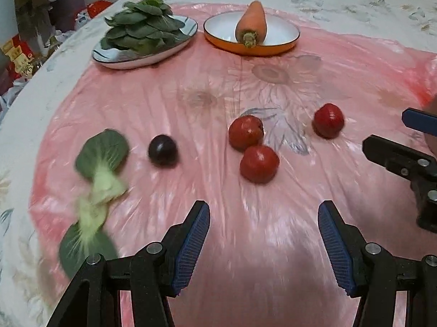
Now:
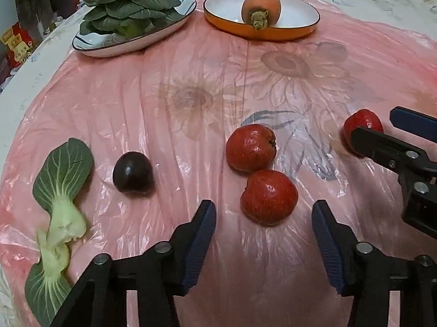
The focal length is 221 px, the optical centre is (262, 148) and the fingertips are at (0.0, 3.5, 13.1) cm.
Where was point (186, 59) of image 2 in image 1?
[194, 71]
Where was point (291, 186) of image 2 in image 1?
[275, 155]
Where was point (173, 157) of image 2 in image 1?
[191, 139]
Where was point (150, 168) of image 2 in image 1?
[175, 146]
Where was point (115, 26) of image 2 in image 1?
[132, 44]
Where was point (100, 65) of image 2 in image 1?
[121, 75]
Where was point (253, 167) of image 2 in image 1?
[247, 143]
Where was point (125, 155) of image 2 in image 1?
[157, 137]
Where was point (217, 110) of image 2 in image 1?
[220, 108]
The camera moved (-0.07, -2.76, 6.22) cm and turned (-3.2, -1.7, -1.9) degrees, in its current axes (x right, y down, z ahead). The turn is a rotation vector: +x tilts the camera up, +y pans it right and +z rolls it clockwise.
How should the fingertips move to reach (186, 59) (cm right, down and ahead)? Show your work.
Match in image 1: (194, 71)
Lens distortion: significant, but it mostly cancels in the depth
Without the rotation = (194, 71) rotated by (3.2, 1.7, 1.9) degrees = (203, 55)
Disparity in x = 203 - 186 = 17 px
Pixels from centre = 203 - 262 = -59 px
Depth = (focal length × move right - pixels from centre × move ahead) / disparity = (221 × (-0.07) - (-59) × 6.22) / 17 = (-15.47 - (-366.98)) / 17 = 351.51 / 17 = 20.7 cm
Right of the camera ≈ -7.9 cm
Down from the camera ≈ -9.4 cm
From the fingertips = (right, down, depth) - fingertips = (-7.9, -9.4, 20.7) - (0.0, 3.5, 13.1) = (-7.9, -12.9, 7.6) cm
Between the fingers? no
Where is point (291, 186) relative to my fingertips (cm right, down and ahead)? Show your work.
Match in image 1: (275, 155)
Lens distortion: small
Without the rotation = (275, 155) rotated by (3.2, 1.7, 1.9) degrees = (282, 143)
Disparity in y = 143 - 186 = -43 px
Pixels from centre = 143 - 148 = -5 px
Depth = (focal length × move down - pixels from centre × move ahead) / disparity = (221 × (-2.76) - (-5) × 6.22) / (-43) = (-609.96 - (-31.1)) / (-43) = -578.86 / (-43) = 13.5 cm
Right of the camera ≈ 1.9 cm
Down from the camera ≈ 2.4 cm
From the fingertips = (right, down, depth) - fingertips = (1.9, 2.4, 13.5) - (0.0, 3.5, 13.1) = (1.9, -1.1, 0.4) cm
Between the fingers? maybe
